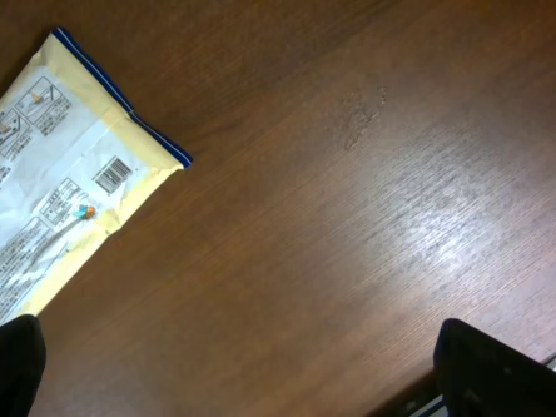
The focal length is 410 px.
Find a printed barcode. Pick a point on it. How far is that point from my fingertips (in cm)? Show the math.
Where the fingertips would meet: at (237, 339), depth ≈ 9.5 cm
Printed barcode: at (114, 174), depth ≈ 30.2 cm
Ahead = object depth − fingertip depth = 30.2 − 9.5 = 20.7 cm
Right of the fingertips ≈ -9.2 cm
Down from the fingertips ≈ -4.6 cm
Distance = √(ahead² + right² + down²) = √(20.7² + (-9.2)² + (-4.6)²) = 23.1 cm
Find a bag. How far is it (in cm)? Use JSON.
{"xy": [61, 162], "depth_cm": 29.8}
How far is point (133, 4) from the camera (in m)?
0.308
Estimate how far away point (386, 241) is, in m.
0.365
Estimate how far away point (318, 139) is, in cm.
34.1
